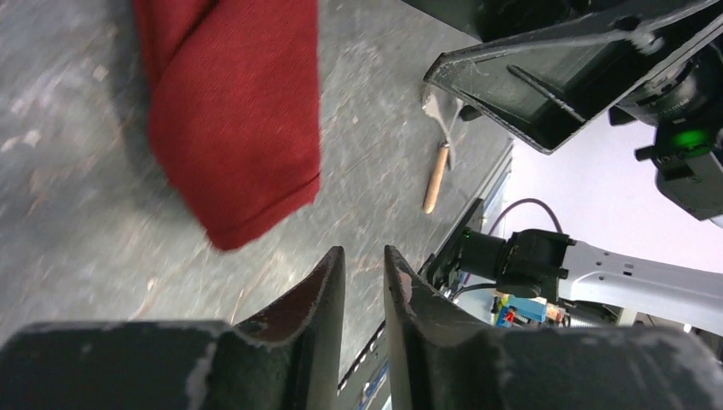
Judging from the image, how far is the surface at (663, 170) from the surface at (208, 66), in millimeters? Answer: ~294 mm
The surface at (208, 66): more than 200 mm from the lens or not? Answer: No.
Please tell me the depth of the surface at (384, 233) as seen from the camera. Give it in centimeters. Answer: 35.1 cm, roughly.
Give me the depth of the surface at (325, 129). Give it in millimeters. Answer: 246 mm or so.
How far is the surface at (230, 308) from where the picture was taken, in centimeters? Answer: Its depth is about 21.0 cm.
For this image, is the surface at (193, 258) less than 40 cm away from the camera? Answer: Yes.
